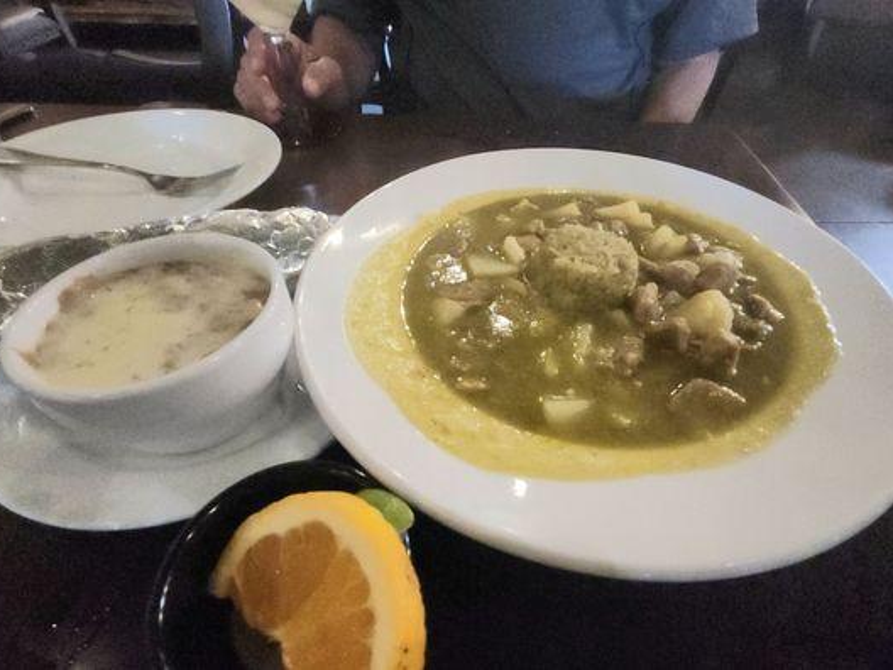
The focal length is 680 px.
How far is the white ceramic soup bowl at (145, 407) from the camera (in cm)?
28.3
